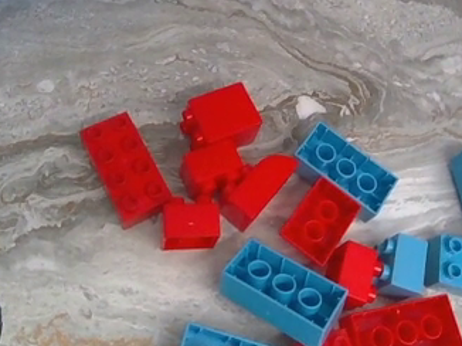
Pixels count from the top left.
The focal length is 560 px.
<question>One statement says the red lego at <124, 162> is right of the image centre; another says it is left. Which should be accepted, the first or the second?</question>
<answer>The second.</answer>
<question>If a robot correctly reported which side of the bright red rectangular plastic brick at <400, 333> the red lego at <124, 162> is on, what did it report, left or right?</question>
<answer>Left.</answer>
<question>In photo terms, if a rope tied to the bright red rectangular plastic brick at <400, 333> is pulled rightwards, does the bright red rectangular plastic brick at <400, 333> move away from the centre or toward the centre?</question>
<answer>Away from the centre.</answer>
